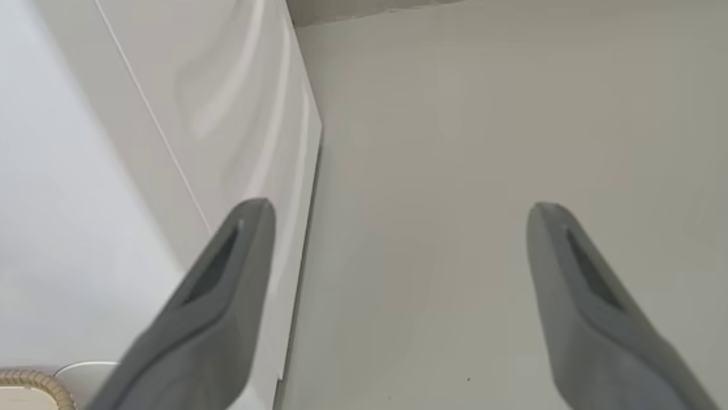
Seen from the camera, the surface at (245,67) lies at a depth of 561 mm.
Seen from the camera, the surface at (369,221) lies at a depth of 720 mm.
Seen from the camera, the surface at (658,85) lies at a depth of 780 mm.
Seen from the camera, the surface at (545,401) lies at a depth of 535 mm.
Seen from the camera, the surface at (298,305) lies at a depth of 660 mm.
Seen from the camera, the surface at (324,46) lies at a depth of 1025 mm.
